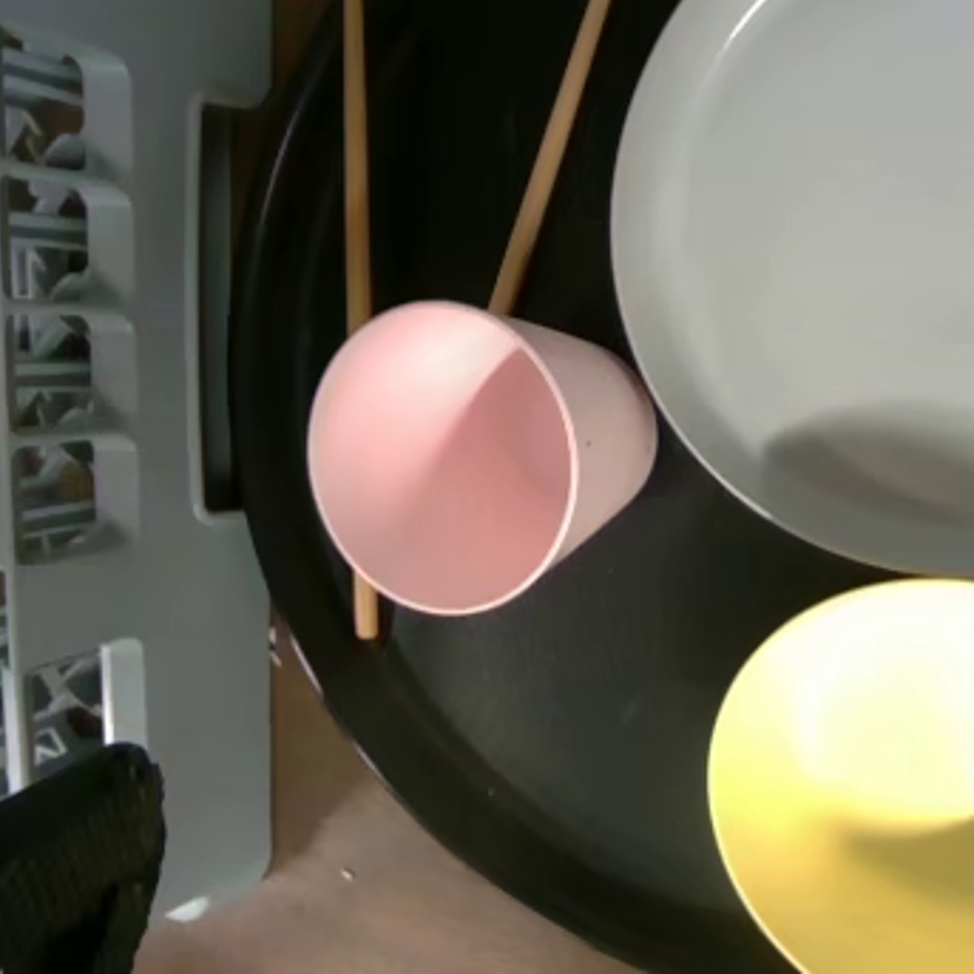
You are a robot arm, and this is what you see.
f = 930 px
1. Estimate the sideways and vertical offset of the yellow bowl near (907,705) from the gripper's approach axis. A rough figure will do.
Move the gripper 9 cm right and 10 cm down.
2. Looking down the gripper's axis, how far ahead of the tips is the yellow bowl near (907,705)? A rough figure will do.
14 cm.
